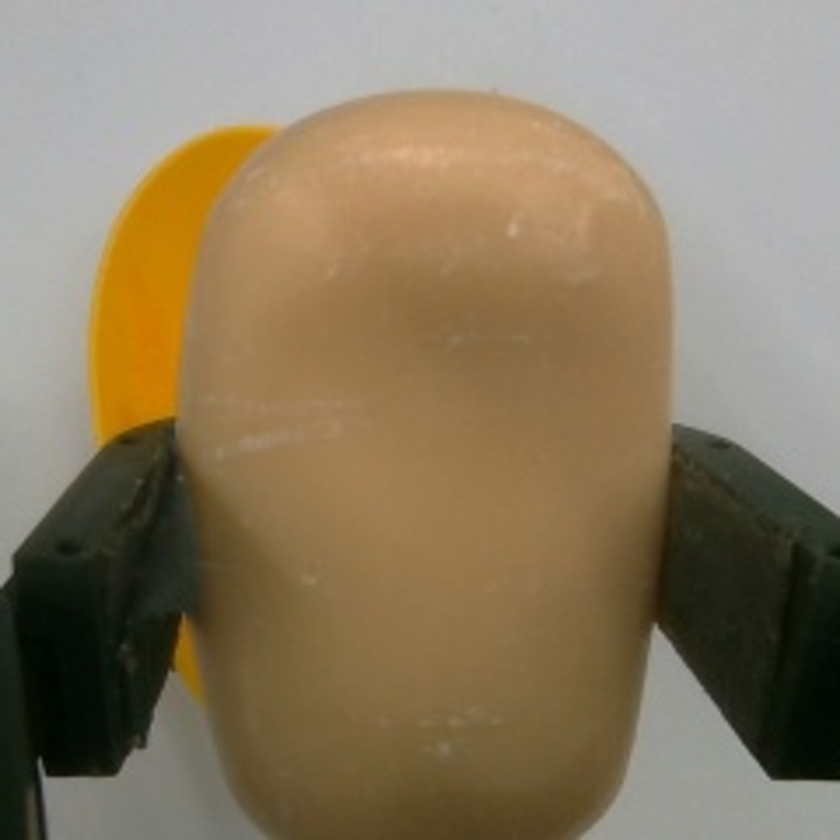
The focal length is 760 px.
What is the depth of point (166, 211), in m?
0.146
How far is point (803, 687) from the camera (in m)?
0.068
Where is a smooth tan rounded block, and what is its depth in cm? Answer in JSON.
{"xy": [421, 390], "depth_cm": 7.5}
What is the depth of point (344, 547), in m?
0.078
